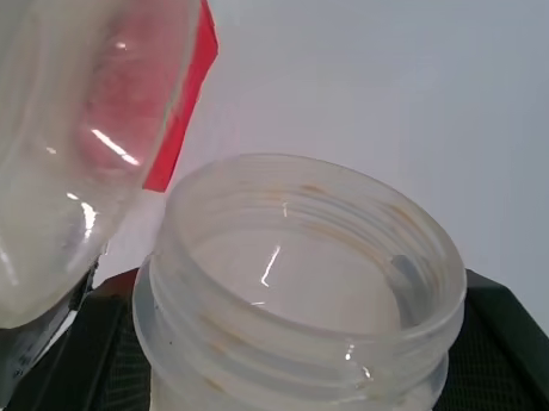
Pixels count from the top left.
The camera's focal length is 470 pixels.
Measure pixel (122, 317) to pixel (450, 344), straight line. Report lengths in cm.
About 5.1 cm
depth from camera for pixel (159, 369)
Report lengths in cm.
About 6.7 cm
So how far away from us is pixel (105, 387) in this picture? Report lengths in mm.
About 57 mm
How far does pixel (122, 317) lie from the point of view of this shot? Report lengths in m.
About 0.068 m
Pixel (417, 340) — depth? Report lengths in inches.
About 2.8 in
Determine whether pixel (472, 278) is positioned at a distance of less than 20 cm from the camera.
Yes
